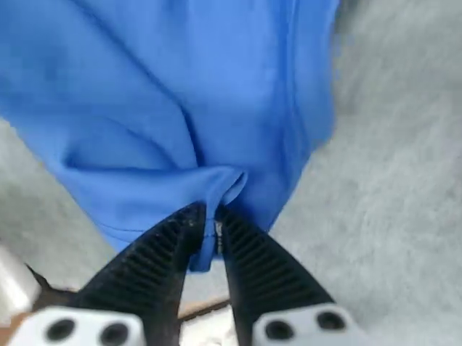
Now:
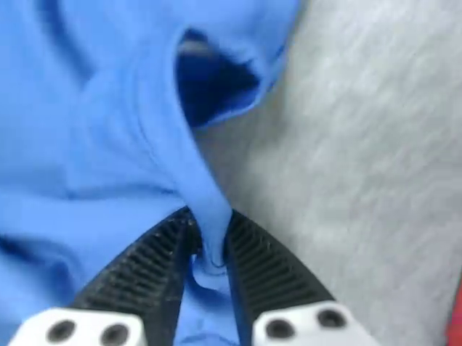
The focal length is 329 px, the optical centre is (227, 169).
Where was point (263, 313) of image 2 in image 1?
on the gripper
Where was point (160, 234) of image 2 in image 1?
on the gripper
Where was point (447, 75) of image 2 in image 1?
out of view
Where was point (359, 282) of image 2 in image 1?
[436, 57]
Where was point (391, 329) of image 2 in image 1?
[449, 113]
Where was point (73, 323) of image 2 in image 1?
on the gripper
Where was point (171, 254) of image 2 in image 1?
on the gripper
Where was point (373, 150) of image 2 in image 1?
out of view
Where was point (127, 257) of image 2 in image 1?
on the gripper
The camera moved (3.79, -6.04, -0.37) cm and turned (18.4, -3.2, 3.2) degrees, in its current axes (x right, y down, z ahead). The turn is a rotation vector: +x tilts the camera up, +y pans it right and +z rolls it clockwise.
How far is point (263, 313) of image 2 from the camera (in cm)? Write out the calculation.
Same point in image 1: it moves with the camera, so can't triangulate
Estimated depth ≈ 8.1 cm
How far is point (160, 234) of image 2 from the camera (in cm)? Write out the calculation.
Same point in image 1: it moves with the camera, so can't triangulate
Estimated depth ≈ 11.1 cm
